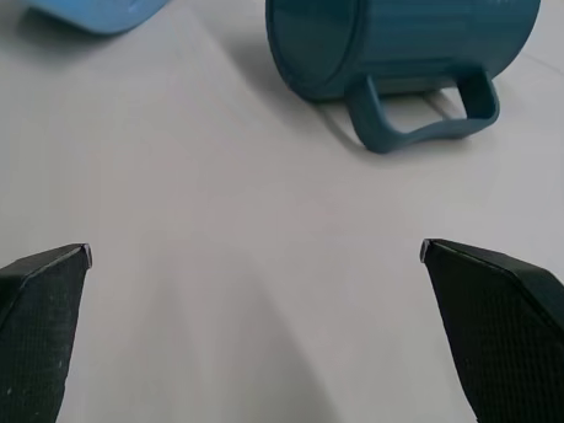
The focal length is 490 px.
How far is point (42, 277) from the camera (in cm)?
7.8
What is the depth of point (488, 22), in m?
0.209
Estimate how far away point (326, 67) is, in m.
0.211
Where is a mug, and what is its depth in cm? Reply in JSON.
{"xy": [375, 16], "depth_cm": 18.8}
